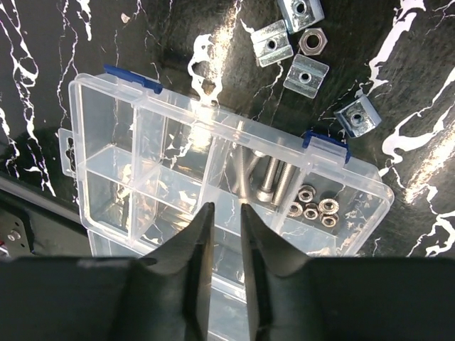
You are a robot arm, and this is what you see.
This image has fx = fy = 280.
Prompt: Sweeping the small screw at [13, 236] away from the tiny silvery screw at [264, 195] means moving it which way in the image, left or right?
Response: left

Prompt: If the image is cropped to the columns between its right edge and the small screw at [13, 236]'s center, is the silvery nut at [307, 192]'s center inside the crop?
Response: yes

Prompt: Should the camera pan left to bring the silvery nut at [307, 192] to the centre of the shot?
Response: no

